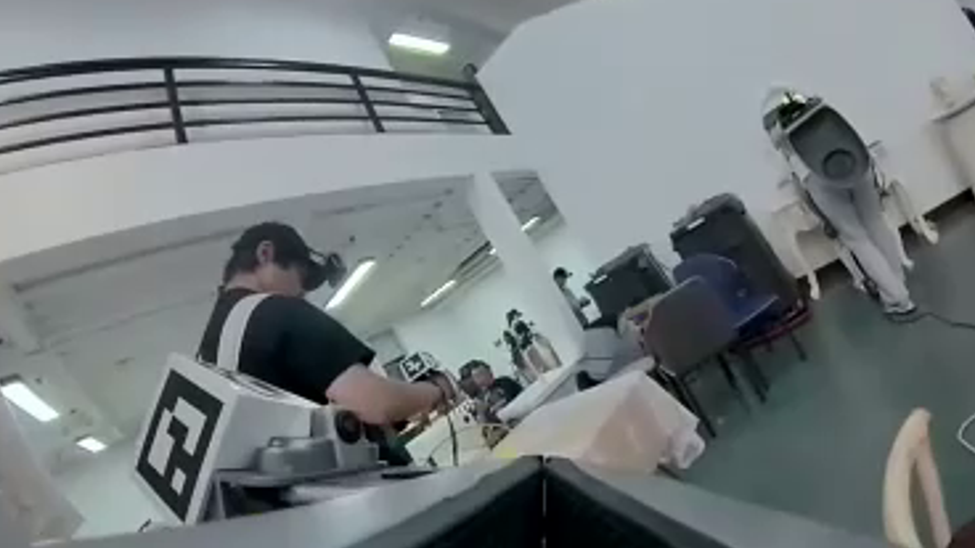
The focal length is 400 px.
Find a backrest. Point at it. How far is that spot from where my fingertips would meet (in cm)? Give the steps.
Where the fingertips would meet: at (523, 453), depth ≈ 10.7 cm
Backrest: at (692, 324), depth ≈ 179.1 cm
Ahead = object depth − fingertip depth = 179.1 − 10.7 = 168.4 cm
Right of the fingertips ≈ 68.0 cm
Down from the fingertips ≈ 22.3 cm
Straight-line distance = √(ahead² + right² + down²) = √(168.4² + 68.0² + 22.3²) = 183.0 cm
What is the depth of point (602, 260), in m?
3.862
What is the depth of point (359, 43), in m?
3.418
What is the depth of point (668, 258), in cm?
348.7
